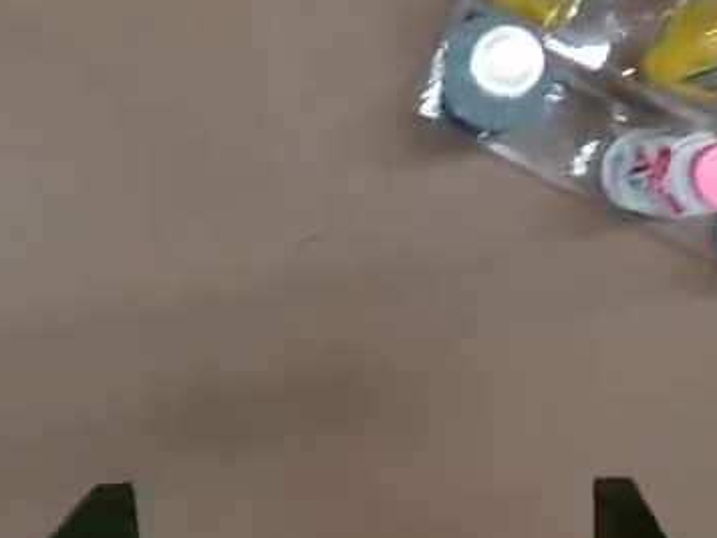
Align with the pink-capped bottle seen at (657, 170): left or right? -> right
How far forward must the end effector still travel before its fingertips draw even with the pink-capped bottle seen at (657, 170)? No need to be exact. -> roughly 36cm
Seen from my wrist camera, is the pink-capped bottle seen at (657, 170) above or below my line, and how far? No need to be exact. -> 4cm up
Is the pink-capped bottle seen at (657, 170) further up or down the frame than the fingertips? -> up
